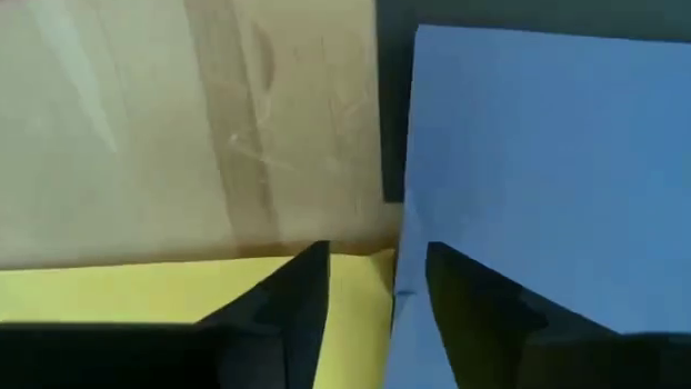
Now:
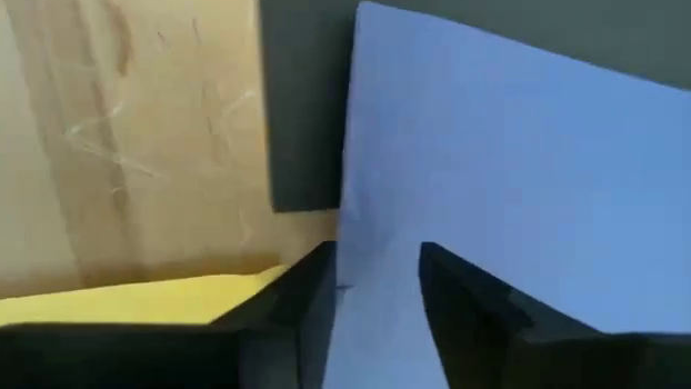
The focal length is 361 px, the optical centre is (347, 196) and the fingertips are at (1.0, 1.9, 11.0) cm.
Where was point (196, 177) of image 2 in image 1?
[322, 171]
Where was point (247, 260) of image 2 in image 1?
[361, 241]
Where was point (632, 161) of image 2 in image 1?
out of view
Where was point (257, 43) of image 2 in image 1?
[373, 54]
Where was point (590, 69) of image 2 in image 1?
out of view
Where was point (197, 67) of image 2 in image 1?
[324, 79]
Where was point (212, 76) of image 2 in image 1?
[336, 85]
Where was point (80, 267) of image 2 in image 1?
[237, 240]
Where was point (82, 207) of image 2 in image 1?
[239, 195]
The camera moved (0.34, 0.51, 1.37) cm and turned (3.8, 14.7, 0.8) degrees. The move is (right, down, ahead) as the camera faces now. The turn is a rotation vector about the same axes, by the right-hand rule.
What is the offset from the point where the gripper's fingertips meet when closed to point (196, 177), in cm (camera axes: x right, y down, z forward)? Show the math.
In image 1: (322, 171)
Lens distortion: small
Corrected for the turn = (322, 171) rotated by (-3.8, -14.7, -0.8) degrees = (225, 195)
Parallax in x = 225 - 196 = 29 px
Pixels from centre = 225 - 347 = -122 px
Depth = (focal length · move right - pixels from centre · move ahead) / parallax = (361 · 0.34 - (-122) · 1.37) / 29 = (122.74 - (-167.14)) / 29 = 289.88 / 29 = 10.0 cm
Right of the camera = (x - centre x) · depth / focal length = (196 - 347) · 10.0 / 361 = -4.2 cm
Down from the camera = (y - centre y) · depth / focal length = (177 - 196) · 10.0 / 361 = -0.5 cm
From the fingertips = (right, down, depth) - fingertips = (-4.2, -0.5, 10.0) - (1.0, 1.9, 11.0) = (-5.2, -2.4, -1.0) cm
If I closed now, would that point be between the fingertips? no
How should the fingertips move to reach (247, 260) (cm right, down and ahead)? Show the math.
In image 1: (361, 241)
Lens distortion: small
Corrected for the turn = (361, 241) rotated by (-3.8, -14.7, -0.8) degrees = (268, 267)
Parallax in x = 268 - 247 = 21 px
Pixels from centre = 268 - 347 = -79 px
Depth = (focal length · move right - pixels from centre · move ahead) / parallax = (361 · 0.34 - (-79) · 1.37) / 21 = (122.74 - (-108.23)) / 21 = 230.97 / 21 = 11.0 cm
Right of the camera = (x - centre x) · depth / focal length = (247 - 347) · 11.0 / 361 = -3.0 cm
Down from the camera = (y - centre y) · depth / focal length = (260 - 196) · 11.0 / 361 = 2.0 cm
From the fingertips = (right, down, depth) - fingertips = (-3.0, 2.0, 11.0) - (1.0, 1.9, 11.0) = (-4.0, 0.1, 0.0) cm
If I closed now, would that point be between the fingertips? maybe
